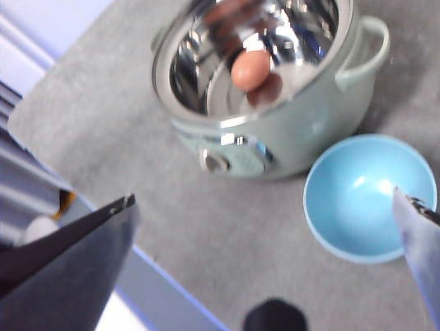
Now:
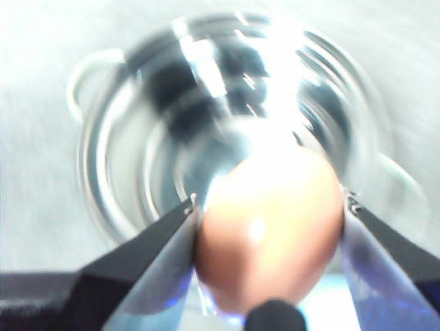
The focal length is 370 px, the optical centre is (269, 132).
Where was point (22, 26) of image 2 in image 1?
[131, 54]
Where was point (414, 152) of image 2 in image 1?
[421, 53]
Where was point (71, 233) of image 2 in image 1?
[163, 166]
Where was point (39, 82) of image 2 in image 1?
[142, 83]
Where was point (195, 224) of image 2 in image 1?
moved
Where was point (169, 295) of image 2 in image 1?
on the gripper
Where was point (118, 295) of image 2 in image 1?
on the gripper
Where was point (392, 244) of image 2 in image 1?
on the gripper
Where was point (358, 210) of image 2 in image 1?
on the gripper
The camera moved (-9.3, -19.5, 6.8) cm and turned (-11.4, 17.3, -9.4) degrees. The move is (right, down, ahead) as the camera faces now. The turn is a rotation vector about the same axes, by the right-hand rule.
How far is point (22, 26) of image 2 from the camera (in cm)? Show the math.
Match in image 1: (131, 54)
Lens distortion: small
Corrected for the turn = (131, 54) rotated by (11.4, -17.3, 9.4) degrees = (-9, -90)
Disparity in y = -90 - 26 = -116 px
Pixels from centre = -90 - 132 = -222 px
Depth = (focal length * move down - pixels from centre * move ahead) / disparity = (370 * (-19.5) - (-222) * 6.8) / (-116) = (-7215 - (-1509.6)) / (-116) = -5705.4 / (-116) = 49.2 cm
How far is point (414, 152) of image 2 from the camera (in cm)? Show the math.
Match in image 1: (421, 53)
Lens distortion: small
Corrected for the turn = (421, 53) rotated by (11.4, -17.3, 9.4) degrees = (323, -2)
Disparity in y = -2 - 152 = -154 px
Pixels from centre = -2 - 132 = -134 px
Depth = (focal length * move down - pixels from centre * move ahead) / disparity = (370 * (-19.5) - (-134) * 6.8) / (-154) = (-7215 - (-911.2)) / (-154) = -6303.8 / (-154) = 40.9 cm
